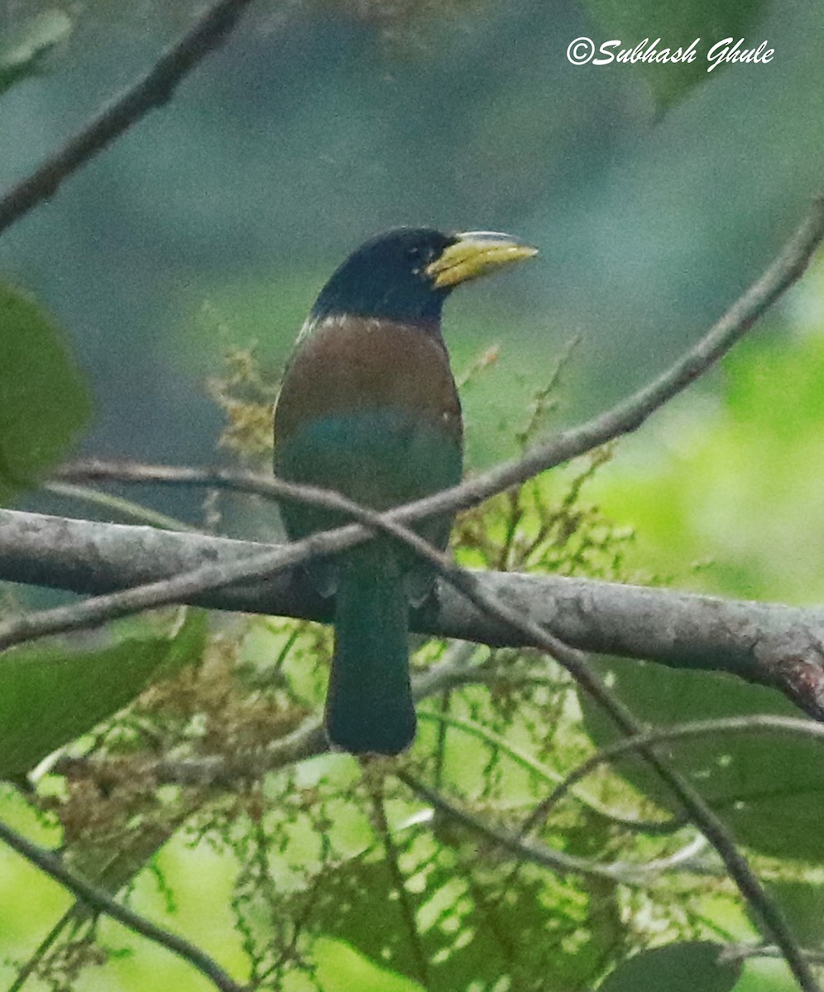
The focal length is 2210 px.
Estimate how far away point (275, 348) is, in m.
1.30
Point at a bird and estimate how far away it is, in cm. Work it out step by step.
Position in the image: (377, 453)
Edge pixels: (349, 751), (401, 227)
Size in pixels = √((401 − 349)² + (751 − 227)²) = 527 px
Actual size ≈ 29.5 cm
Distance from the camera = focal length × actual size / size in pixels = 2210 × 29.5 / 527 = 123.7 cm
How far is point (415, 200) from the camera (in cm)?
134.9
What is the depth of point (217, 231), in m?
1.35
